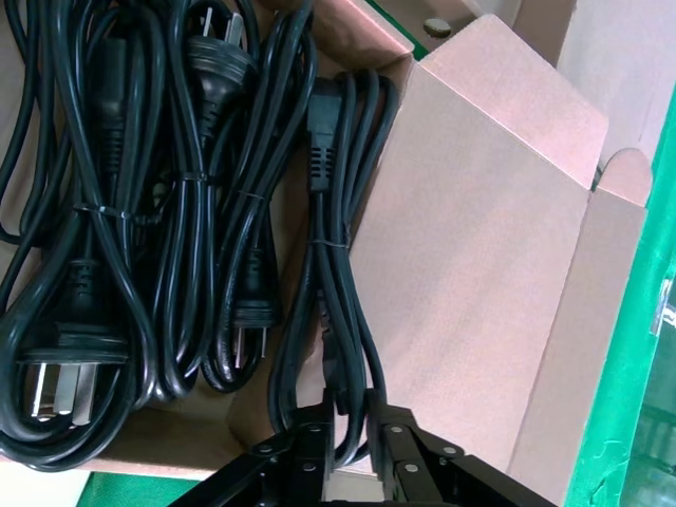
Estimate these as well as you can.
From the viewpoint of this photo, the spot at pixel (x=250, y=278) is 20.5 centimeters away.
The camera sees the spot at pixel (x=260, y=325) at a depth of 20.0 centimeters.
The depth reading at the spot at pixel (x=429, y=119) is 23.4 centimeters.
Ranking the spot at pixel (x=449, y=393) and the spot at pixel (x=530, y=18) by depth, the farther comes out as the spot at pixel (x=530, y=18).
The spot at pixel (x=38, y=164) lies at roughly 16.6 centimeters from the camera.
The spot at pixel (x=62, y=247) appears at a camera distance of 15.3 centimeters.
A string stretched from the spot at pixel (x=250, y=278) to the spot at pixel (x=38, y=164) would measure 10.0 centimeters.
